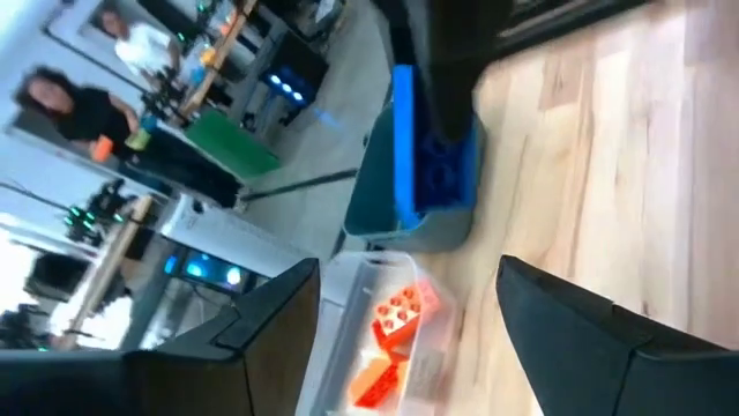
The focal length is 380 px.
the point at (62, 32) depth (from camera) - 352 cm
the point at (76, 252) depth (from camera) - 338 cm
the point at (114, 253) depth (from camera) - 298 cm
the point at (12, 164) depth (from camera) - 337 cm
